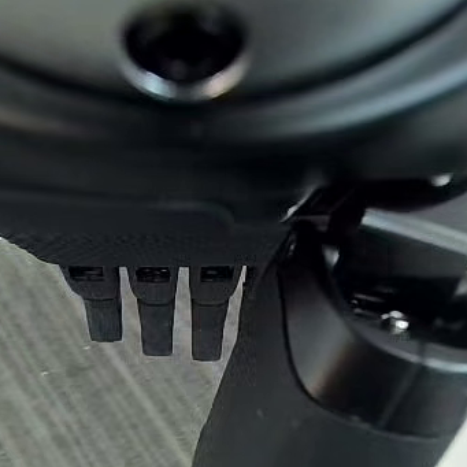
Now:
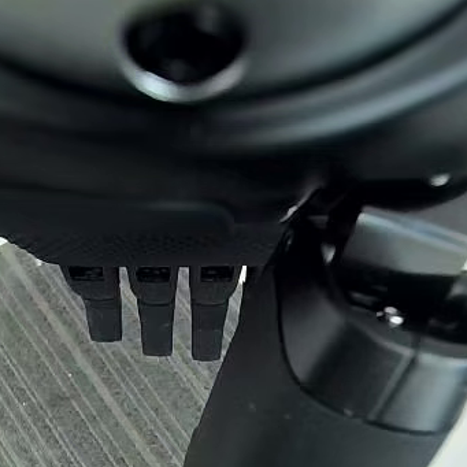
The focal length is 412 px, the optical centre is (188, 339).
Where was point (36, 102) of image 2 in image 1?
on the gripper
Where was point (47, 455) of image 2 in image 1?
[65, 419]
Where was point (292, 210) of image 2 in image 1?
on the gripper
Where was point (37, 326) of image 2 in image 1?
[57, 302]
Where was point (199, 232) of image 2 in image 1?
on the gripper
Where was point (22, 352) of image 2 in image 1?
[43, 325]
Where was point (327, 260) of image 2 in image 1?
on the gripper
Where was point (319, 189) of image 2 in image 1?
on the gripper
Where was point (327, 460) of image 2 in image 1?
on the gripper
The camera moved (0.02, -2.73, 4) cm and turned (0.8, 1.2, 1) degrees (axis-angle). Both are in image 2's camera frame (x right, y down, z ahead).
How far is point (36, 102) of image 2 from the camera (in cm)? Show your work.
Same point in image 1: it moves with the camera, so can't triangulate
Depth ≈ 4.8 cm
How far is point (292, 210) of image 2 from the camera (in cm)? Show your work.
Same point in image 1: it moves with the camera, so can't triangulate
Depth ≈ 5.9 cm
